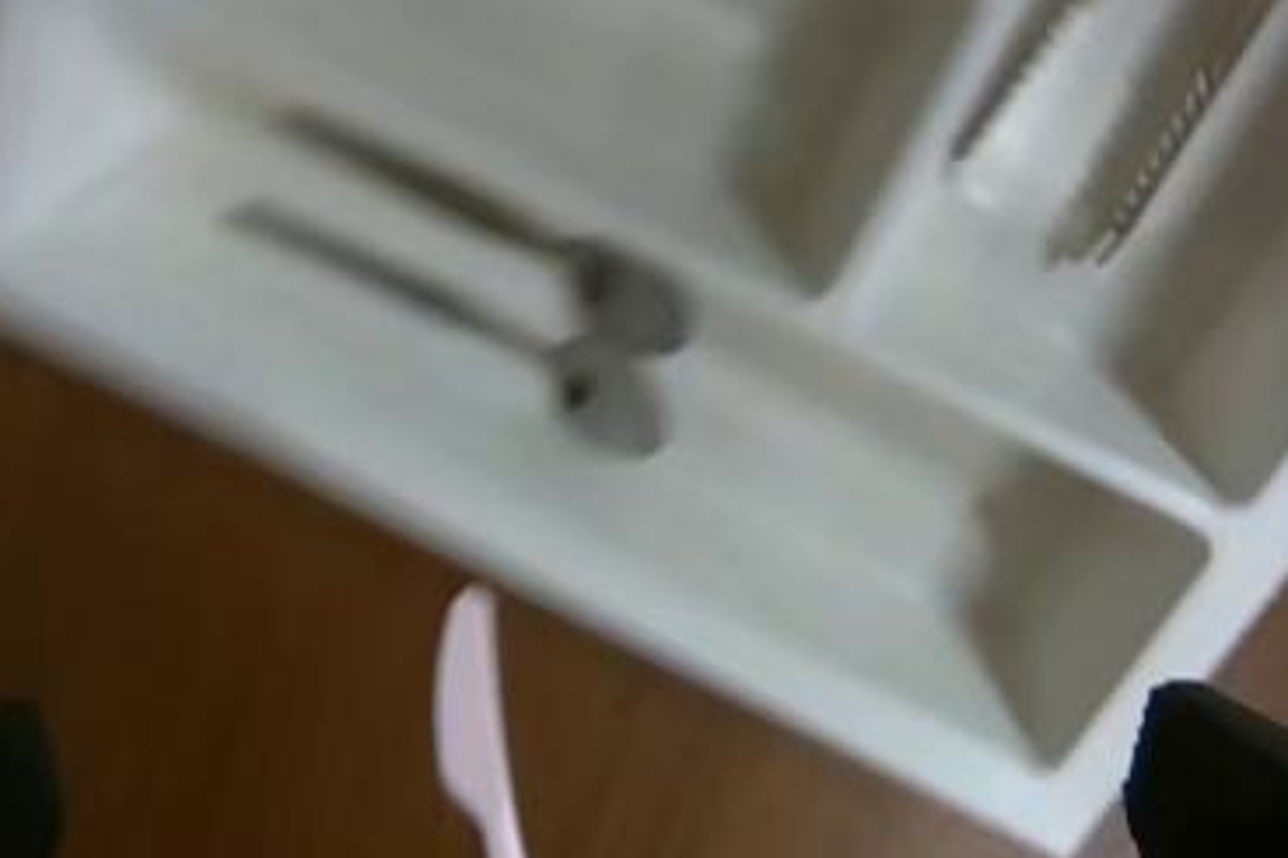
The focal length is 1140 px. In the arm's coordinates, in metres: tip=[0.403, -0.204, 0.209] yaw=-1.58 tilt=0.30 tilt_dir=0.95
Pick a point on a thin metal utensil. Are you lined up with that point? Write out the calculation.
Thin metal utensil: at (635, 306)
Where the gripper would land: (785, 296)
Offset right in the picture ≈ -0.042 m
Offset up in the picture ≈ -0.014 m
Picture right, in the arm's axes = (cos(yaw), sin(yaw)) = (cos(-1.58), sin(-1.58)) = (-0.009, -1.000)
Picture up, in the arm's axes = (-sin(yaw), cos(yaw)) = (1.000, -0.009)
Move = offset right × picture right + offset up × picture up = -0.042 × (-0.009, -1.000) + (-0.014) × (1.000, -0.009) = (-0.014, 0.042) m
New position = tip + move = (0.403, -0.204) + (-0.014, 0.042) = (0.389, -0.162) m
Distance to move = √((-0.014)² + 0.042²) = 0.044 m
Lined up (within 0.02 m)? 0.044 ≥ 0.02, so no
